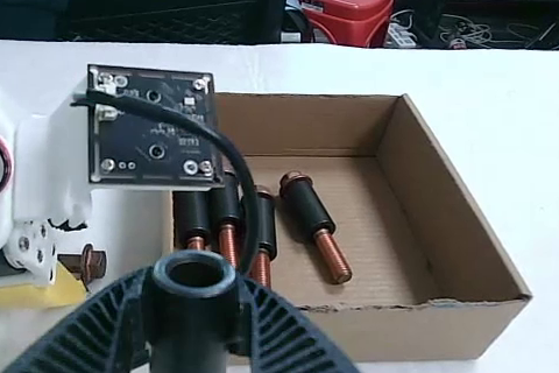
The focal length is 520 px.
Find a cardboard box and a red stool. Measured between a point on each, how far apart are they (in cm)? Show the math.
Cardboard box: pixel (434, 290), depth ≈ 27.5 cm
Red stool: pixel (346, 1), depth ≈ 129.1 cm
Offset in the image plane ≈ 57.7 cm
Depth offset = 129.1 - 27.5 = 101.6 cm
Straight-line distance = √(offset in the image plane² + depth offset²) = √(57.7² + 101.6²) = 116.8 cm
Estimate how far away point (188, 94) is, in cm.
15.8
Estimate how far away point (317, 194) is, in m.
0.32
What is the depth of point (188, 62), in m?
0.43
